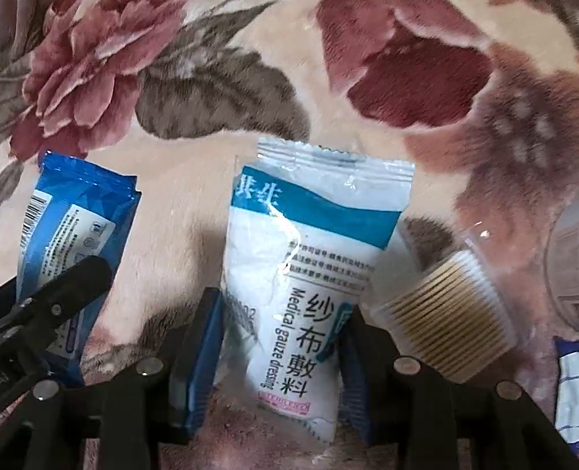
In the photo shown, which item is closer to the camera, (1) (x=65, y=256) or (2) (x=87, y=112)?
(1) (x=65, y=256)

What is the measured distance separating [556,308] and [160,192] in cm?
35.7

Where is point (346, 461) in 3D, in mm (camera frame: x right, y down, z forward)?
(40, 154, 201)

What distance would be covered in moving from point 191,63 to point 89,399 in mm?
442

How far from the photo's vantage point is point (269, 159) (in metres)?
0.103

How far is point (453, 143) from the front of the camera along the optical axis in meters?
0.240

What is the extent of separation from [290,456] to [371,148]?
242mm

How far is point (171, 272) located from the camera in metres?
0.310

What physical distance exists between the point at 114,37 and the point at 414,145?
641 millimetres

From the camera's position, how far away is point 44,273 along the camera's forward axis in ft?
0.439

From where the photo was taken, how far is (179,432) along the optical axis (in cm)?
6.8

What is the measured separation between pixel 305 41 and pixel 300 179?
1.008 ft

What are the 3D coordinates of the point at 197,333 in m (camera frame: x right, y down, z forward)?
(-0.025, 0.027, 0.092)

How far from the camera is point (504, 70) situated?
0.242 metres

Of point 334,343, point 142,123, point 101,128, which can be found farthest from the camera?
point 101,128

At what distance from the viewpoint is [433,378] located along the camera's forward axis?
0.074m

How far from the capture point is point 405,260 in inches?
9.07

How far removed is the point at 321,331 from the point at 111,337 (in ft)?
0.998

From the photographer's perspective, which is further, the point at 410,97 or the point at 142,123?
the point at 142,123

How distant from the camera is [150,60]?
46.0 cm

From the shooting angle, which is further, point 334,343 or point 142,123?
point 142,123

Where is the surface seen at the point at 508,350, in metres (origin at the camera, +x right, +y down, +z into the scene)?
(0.138, 0.074, 0.183)

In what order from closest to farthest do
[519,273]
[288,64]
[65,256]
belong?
[65,256] < [519,273] < [288,64]
